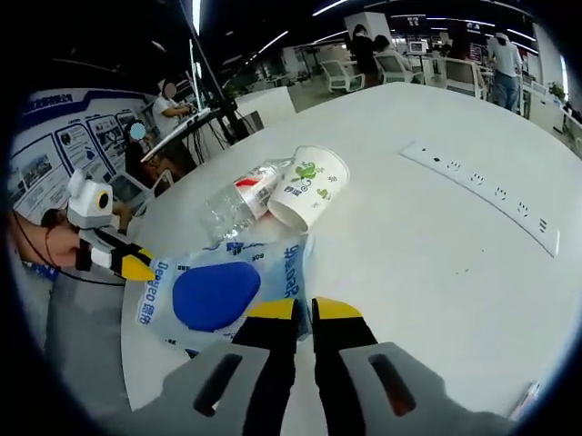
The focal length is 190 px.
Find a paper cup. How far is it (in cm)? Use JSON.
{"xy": [318, 174], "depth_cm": 19.3}
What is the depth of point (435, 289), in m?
0.120
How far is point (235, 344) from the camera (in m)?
0.057
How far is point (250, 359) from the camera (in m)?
0.049
